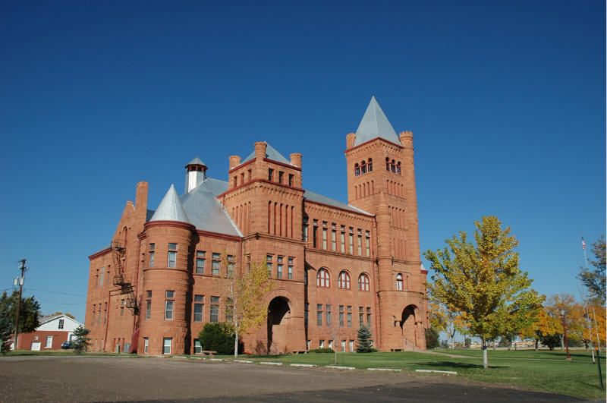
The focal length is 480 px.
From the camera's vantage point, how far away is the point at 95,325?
51.3 metres

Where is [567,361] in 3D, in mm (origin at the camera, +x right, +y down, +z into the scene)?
(18843, 11442, 34625)

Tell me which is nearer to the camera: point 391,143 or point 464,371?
point 464,371

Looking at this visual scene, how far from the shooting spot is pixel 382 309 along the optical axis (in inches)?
2130

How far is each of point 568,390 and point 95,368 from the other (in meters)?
19.9

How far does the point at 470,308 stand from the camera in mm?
24797

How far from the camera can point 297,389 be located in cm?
1577

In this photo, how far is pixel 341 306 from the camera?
51344 millimetres

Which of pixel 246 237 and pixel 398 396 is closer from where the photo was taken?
pixel 398 396

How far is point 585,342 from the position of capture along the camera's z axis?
75.7 m

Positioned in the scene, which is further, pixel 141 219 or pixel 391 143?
pixel 391 143

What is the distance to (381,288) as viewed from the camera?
180ft

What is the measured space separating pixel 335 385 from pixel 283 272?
27.8 meters

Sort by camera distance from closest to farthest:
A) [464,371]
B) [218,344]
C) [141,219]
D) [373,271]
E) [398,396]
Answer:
[398,396] → [464,371] → [218,344] → [141,219] → [373,271]

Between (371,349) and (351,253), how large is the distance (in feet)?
35.9

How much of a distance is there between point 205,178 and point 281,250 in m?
17.3

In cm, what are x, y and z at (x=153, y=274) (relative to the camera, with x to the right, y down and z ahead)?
(-1221, 593, 3947)

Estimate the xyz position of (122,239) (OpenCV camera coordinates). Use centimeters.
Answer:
(-1859, 390, 4978)

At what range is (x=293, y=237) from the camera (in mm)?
46750

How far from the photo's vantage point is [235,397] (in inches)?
537

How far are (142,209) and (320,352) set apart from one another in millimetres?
21648

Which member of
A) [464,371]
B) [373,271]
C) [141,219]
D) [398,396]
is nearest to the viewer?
[398,396]

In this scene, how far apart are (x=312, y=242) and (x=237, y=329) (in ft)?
57.4
